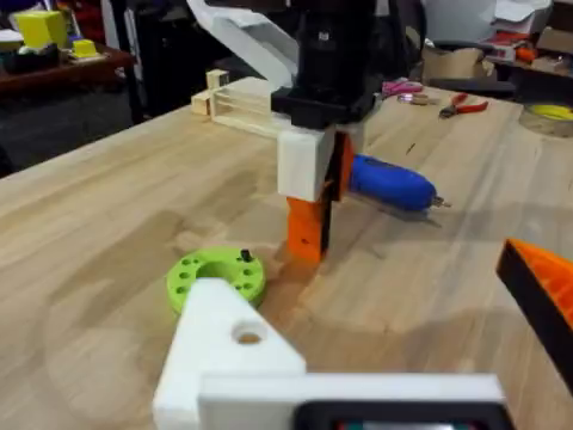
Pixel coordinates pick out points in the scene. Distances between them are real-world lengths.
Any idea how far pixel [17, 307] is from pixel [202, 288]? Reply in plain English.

Somewhere around 319 mm.

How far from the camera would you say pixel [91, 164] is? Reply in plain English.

Roughly 621 mm.

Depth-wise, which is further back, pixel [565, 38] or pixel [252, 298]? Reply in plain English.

Pixel [565, 38] lies farther out.

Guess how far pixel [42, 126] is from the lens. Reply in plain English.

It's 2944 mm away.

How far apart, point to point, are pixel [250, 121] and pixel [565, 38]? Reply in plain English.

approx 2429 mm

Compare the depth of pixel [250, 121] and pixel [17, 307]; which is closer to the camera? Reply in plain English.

It looks like pixel [17, 307] is nearer.

